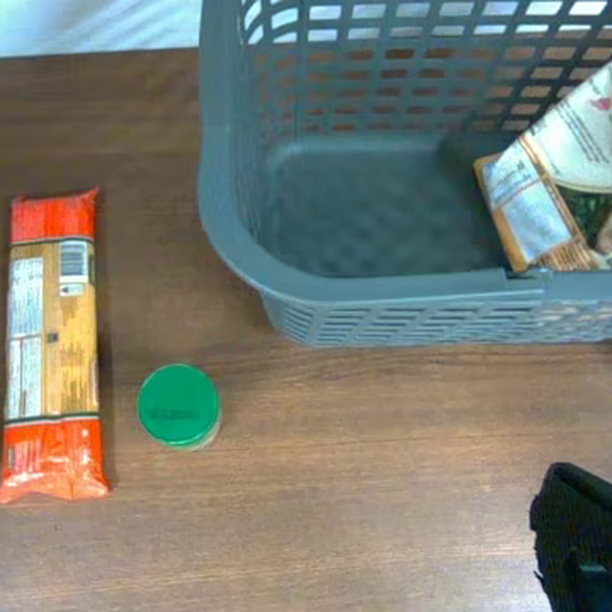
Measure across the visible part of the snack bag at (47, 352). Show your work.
Physical size ≈ 29.3 cm
Opposite edges: (42, 199), (52, 495)
Size in the image = √((52 − 42)² + (495 − 199)²) = 296 px
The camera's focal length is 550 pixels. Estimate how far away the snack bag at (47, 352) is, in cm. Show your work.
Depth = focal length × physical size ÷ size in the image = 550 × 29.3 ÷ 296 = 54.4 cm
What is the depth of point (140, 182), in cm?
61.2
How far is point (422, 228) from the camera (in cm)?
56.0
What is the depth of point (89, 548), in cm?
49.2
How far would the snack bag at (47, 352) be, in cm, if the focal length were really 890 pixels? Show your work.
Depth = focal length × physical size ÷ size in the image = 890 × 29.3 ÷ 296 = 88.1 cm
